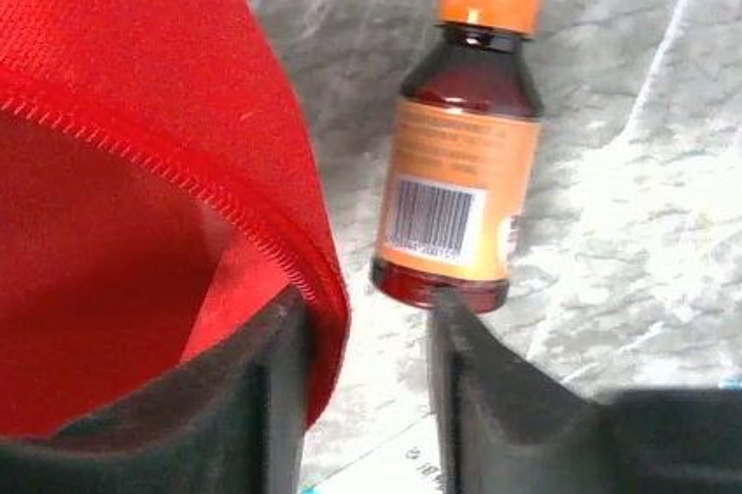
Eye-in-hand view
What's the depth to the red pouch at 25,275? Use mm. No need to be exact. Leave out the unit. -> 195
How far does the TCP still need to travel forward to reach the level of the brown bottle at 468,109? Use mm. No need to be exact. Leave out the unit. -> 62
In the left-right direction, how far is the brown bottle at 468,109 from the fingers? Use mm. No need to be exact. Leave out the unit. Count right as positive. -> 22
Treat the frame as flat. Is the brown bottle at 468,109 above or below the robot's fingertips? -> above
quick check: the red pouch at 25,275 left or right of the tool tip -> left
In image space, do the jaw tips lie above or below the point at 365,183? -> below
